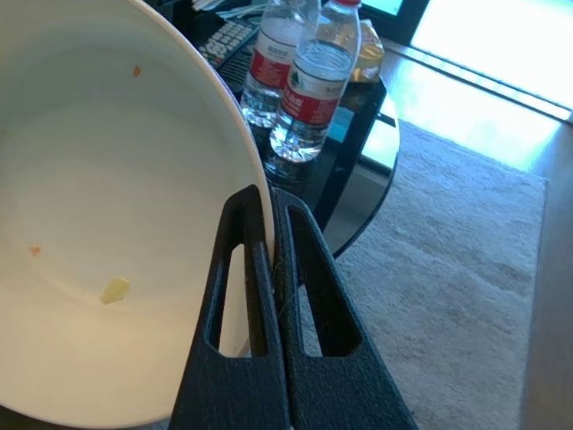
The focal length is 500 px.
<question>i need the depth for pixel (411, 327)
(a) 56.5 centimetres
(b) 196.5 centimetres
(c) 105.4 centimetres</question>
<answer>c</answer>
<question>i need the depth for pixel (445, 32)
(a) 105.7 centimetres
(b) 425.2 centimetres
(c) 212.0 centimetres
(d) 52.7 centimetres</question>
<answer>c</answer>
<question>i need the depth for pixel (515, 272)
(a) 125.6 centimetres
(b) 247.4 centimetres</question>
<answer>a</answer>
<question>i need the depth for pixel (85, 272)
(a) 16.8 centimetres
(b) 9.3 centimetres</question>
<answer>a</answer>
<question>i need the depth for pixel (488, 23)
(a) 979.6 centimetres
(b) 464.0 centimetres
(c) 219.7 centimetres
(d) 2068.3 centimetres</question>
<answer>c</answer>
